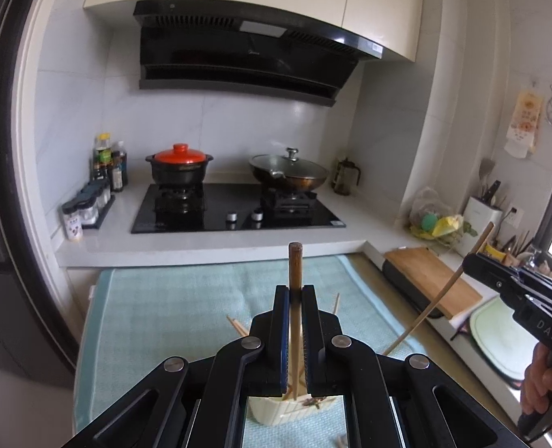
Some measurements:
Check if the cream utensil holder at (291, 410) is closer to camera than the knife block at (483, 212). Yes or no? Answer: Yes
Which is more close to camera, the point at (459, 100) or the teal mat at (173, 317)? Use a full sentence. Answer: From the camera's viewpoint, the closer of the point at (459, 100) and the teal mat at (173, 317) is the teal mat at (173, 317).
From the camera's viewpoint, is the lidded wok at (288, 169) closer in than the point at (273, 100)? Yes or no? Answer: Yes
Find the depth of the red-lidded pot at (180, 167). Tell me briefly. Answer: The red-lidded pot at (180, 167) sits 30.7in from the camera.
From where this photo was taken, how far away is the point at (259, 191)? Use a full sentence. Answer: From the viewpoint of this photo, the point at (259, 191) is 44.4in away.
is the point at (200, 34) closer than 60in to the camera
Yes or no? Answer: Yes
